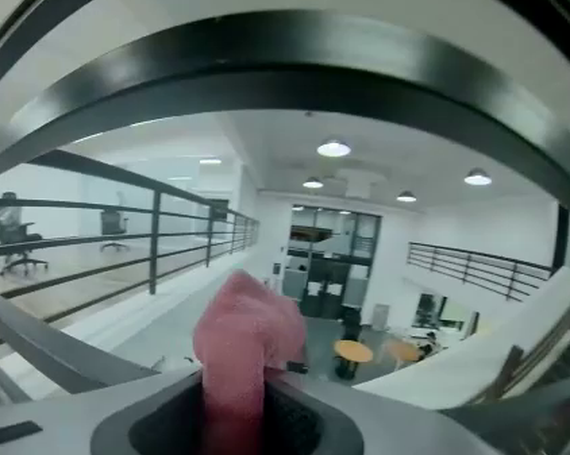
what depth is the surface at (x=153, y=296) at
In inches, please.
51.6 in.

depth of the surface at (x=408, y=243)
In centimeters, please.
837.3 cm.

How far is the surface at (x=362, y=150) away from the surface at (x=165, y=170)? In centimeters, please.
559.3 cm.

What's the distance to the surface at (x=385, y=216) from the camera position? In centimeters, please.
844.9 cm.

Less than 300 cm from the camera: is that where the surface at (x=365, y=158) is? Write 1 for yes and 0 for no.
0

